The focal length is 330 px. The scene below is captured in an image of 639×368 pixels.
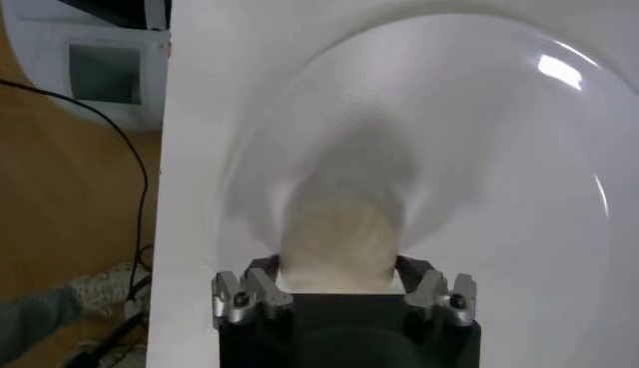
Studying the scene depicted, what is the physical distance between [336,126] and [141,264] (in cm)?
93.2

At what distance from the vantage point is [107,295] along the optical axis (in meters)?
0.920

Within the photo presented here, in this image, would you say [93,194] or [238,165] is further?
[93,194]

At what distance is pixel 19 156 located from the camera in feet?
3.245

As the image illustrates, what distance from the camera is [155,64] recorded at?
734 mm

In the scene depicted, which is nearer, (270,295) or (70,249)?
(270,295)

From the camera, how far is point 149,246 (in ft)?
3.212

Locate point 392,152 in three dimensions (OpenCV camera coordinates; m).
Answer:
(0.050, -0.024, 0.235)

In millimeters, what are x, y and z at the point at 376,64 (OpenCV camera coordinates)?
(36, -81, 220)

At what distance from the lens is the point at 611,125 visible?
22.2 cm

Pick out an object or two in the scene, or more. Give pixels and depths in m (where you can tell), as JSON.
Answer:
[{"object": "baozi", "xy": [337, 240]}, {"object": "plate", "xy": [498, 201], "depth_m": 0.236}]

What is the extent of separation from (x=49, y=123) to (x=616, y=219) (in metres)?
1.296

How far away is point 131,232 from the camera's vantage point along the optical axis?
998 millimetres

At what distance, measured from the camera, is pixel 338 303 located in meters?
0.156

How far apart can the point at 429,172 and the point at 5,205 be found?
4.290ft

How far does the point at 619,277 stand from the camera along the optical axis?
23.6 cm

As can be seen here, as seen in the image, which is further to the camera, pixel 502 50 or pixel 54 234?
pixel 54 234

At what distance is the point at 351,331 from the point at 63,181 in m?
1.183
